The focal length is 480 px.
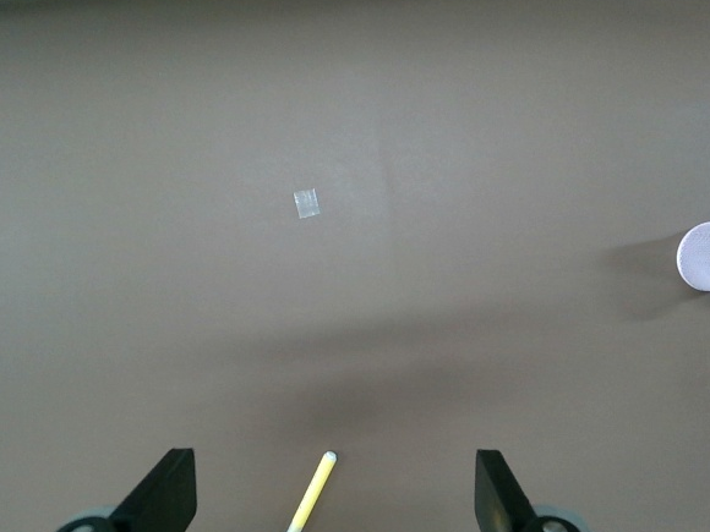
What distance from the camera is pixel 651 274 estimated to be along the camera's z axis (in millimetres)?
544

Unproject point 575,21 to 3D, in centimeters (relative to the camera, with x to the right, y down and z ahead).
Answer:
(24.6, -27.3, 52.7)

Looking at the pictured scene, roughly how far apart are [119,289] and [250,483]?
0.912ft

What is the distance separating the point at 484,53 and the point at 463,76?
0.113 ft

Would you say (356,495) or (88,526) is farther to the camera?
(356,495)

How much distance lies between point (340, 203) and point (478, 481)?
42.8 centimetres

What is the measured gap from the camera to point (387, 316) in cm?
55.0

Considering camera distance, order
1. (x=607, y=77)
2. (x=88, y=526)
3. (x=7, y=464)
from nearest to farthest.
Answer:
(x=88, y=526)
(x=607, y=77)
(x=7, y=464)

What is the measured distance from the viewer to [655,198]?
538 millimetres

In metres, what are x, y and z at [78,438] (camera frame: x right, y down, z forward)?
(-0.330, 0.207, 0.565)

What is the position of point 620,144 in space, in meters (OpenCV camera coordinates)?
(0.303, -0.138, 0.535)

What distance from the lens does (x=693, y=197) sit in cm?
53.8

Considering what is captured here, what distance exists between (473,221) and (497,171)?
63 mm

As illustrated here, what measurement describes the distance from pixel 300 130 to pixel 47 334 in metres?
0.38

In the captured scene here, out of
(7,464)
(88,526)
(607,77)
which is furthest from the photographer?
(7,464)

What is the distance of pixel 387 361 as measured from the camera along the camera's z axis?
55.3 cm

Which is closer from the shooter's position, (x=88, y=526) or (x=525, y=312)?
(x=88, y=526)

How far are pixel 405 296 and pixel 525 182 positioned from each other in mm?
189

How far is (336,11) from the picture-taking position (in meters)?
0.53

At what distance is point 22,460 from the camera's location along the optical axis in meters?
0.57

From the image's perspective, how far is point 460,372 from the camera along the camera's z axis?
553mm

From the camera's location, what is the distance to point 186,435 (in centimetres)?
56.3
